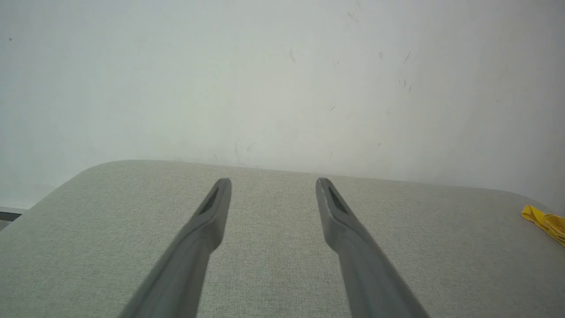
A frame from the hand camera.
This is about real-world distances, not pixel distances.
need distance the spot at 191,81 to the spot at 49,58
Roughly 13.4 inches
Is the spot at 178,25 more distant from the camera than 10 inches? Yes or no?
Yes
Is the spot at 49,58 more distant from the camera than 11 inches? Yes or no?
Yes
